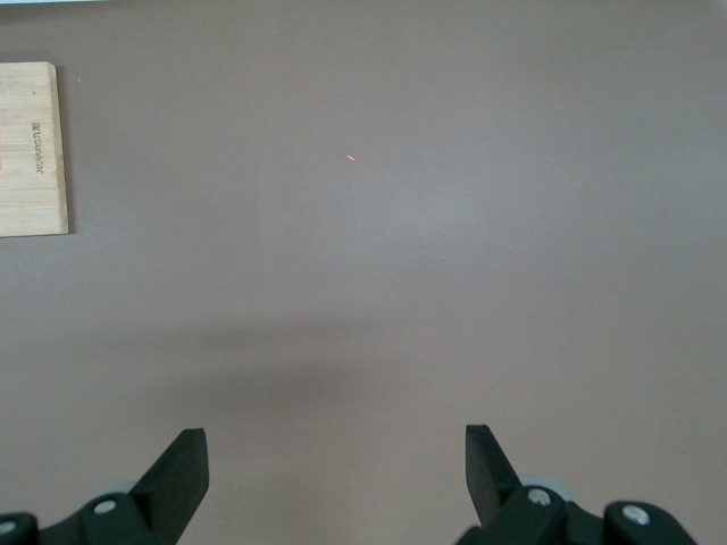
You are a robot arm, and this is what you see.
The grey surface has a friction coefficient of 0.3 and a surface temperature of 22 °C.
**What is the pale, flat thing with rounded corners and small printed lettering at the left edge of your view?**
It is a wooden board.

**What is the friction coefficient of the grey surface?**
It is 0.3

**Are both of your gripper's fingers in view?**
Yes

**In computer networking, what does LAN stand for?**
Local area network

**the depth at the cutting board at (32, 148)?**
0.621 m

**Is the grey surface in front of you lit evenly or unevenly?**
Unevenly

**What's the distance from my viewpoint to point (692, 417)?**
0.662 m

